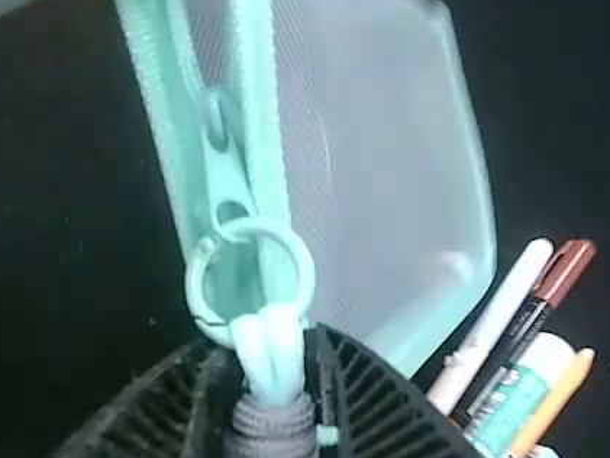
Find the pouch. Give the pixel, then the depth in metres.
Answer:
(362, 134), 0.310 metres

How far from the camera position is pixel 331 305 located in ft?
0.96

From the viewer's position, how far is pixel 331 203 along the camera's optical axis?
0.30 meters

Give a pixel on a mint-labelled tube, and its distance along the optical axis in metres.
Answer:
(517,397), 0.291 metres

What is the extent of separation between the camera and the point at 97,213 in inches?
10.83

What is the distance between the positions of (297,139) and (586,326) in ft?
0.56

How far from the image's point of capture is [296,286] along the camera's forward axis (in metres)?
0.13

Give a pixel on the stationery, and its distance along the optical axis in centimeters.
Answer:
(515,351), 30.1 centimeters

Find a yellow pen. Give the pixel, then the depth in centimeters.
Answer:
(561, 387), 30.6 centimeters

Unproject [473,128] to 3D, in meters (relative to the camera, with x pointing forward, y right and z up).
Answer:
(0.332, 0.084, 0.051)

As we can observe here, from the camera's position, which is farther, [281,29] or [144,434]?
[281,29]

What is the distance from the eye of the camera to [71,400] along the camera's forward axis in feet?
0.85

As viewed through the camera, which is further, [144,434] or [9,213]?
[9,213]

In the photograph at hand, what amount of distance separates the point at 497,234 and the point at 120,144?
0.18 metres

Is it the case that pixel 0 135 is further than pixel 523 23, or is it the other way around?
pixel 523 23

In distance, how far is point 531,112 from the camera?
0.34m

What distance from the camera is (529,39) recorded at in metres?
0.35

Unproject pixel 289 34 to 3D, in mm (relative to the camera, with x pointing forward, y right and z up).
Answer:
(296, -7, 86)

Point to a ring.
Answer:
(251, 279)

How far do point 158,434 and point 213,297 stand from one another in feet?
0.12

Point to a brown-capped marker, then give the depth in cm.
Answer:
[561,276], 31.9 cm

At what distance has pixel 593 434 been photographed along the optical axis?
0.32 meters

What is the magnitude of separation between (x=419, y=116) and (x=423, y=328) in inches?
4.08
